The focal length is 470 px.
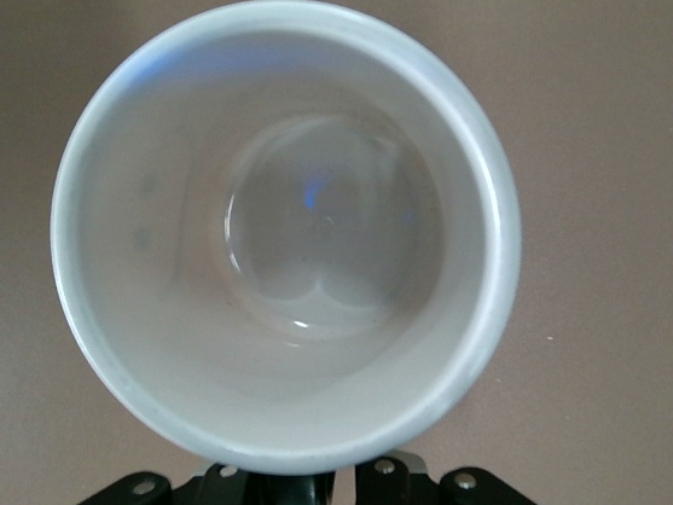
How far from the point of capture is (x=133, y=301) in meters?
0.114

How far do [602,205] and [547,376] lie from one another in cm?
6.7

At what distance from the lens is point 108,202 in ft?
0.353

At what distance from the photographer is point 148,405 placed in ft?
0.317

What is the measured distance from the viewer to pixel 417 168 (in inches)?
6.79

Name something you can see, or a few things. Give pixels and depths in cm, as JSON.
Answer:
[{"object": "white mug", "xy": [288, 234], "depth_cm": 17.8}]

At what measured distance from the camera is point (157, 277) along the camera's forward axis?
5.06 inches

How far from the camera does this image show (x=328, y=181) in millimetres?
175

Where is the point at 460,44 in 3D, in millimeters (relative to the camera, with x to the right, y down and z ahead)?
(45, -75, 168)

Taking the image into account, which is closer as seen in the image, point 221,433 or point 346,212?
point 221,433

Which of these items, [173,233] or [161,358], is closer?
[161,358]

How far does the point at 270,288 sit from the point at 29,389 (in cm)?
10.9

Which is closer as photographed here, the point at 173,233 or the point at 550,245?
the point at 173,233

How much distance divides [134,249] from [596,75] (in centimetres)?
16.4

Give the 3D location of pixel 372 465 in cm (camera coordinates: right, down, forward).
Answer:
(0.9, 5.5, 11.8)

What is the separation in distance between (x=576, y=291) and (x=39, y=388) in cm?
21.6

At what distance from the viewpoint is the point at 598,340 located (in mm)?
173

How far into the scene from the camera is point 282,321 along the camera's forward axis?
0.178m
